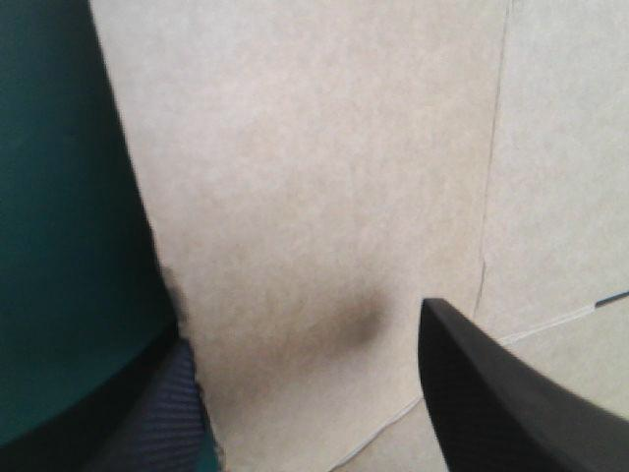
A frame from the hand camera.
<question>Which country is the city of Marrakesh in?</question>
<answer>Marrakesh is in Morocco.</answer>
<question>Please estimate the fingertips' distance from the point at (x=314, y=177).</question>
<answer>around 1.6 inches</answer>
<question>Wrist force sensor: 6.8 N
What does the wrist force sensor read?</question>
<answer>The wrist force sensor reads 6.8 N.</answer>
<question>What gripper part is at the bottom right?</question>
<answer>Finger</answer>
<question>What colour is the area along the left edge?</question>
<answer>It is a dark teal green.</answer>
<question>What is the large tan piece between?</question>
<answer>It is between the two dark fingertips at the bottom of the picture.</answer>
